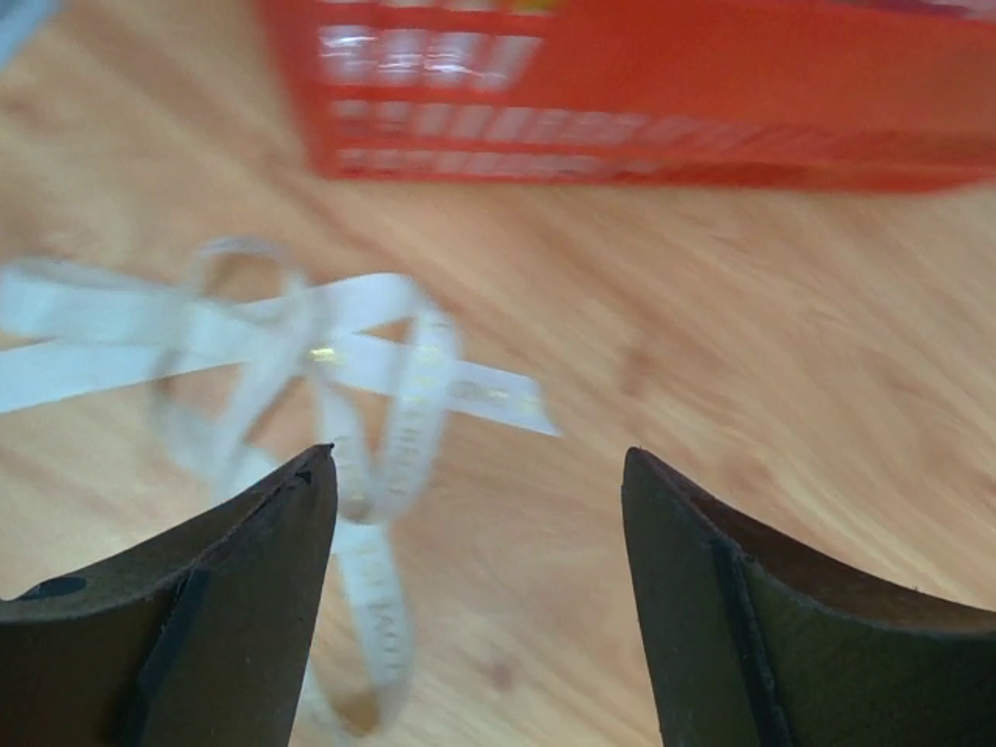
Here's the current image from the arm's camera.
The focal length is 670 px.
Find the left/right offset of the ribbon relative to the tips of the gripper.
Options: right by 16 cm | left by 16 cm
left by 16 cm

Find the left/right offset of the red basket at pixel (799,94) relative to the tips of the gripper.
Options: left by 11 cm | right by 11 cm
right by 11 cm

